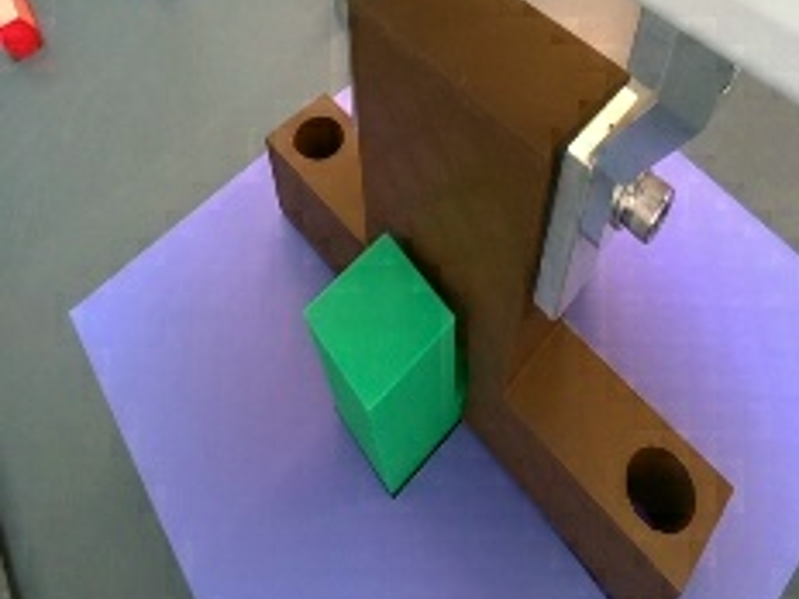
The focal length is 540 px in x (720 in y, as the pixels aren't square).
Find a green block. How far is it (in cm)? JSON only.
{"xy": [384, 339], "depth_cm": 14.6}
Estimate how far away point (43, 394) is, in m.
0.263
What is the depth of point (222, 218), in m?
0.232
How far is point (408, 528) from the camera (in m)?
0.178
